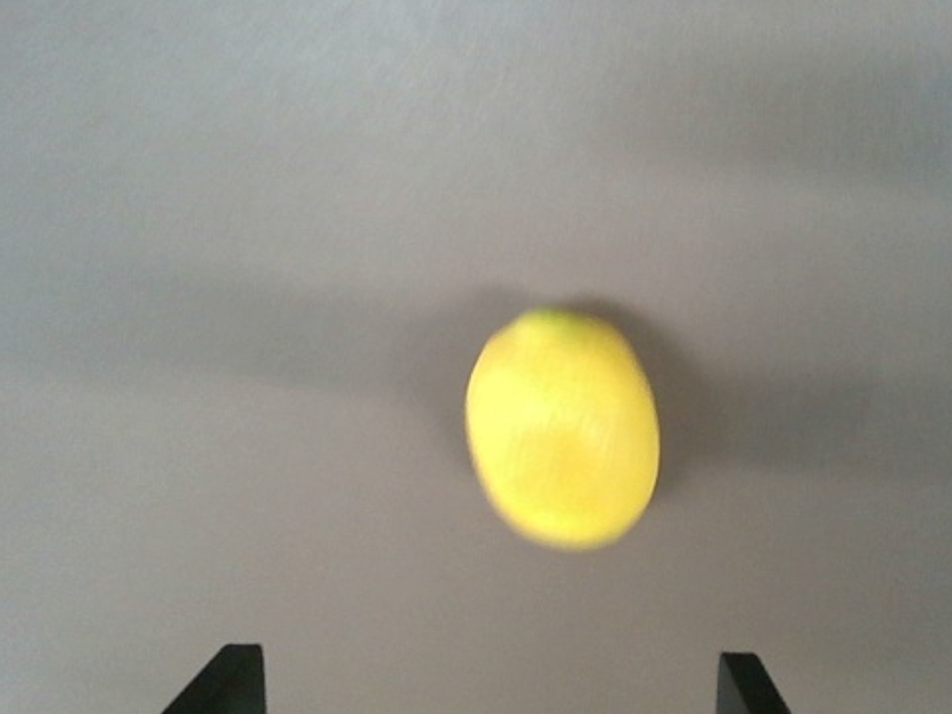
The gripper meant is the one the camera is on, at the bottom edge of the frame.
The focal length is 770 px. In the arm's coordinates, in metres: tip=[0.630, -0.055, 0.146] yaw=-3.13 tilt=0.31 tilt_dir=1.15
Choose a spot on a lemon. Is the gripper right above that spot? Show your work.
Lemon: at (561, 426)
Where the gripper would land: (546, 483)
Error right in the image ~ 0.004 m
Error up in the image ~ 0.021 m
Image right, in the arm's axes = (cos(yaw), sin(yaw)) = (cos(-3.13), sin(-3.13)) = (-1.000, -0.012)
Image up, in the arm's axes = (-sin(yaw), cos(yaw)) = (0.012, -1.000)
Move = error right * image right + error up * image up = 0.004 * (-1.000, -0.012) + 0.021 * (0.012, -1.000) = (-0.004, -0.021) m
New position = tip + move = (0.630, -0.055) + (-0.004, -0.021) = (0.626, -0.076) m
Length of the move = sqrt((-0.004)**2 + (-0.021)**2) = 0.021 m
Lined up (within 0.02 m)? 0.021 >= 0.02, so no
